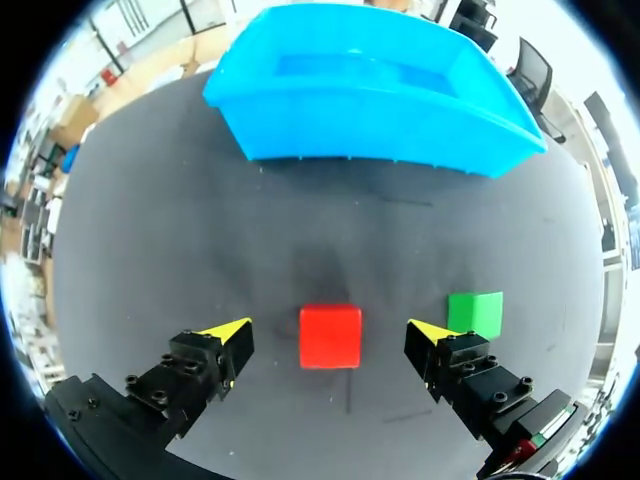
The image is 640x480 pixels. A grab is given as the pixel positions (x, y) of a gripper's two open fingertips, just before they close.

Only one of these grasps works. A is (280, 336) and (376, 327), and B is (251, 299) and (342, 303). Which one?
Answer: A

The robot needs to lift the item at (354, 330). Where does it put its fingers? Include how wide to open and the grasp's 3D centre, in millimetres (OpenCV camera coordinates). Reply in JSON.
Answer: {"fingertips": [[282, 328], [372, 329]], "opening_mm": 52, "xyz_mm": [-1, 49, 114]}

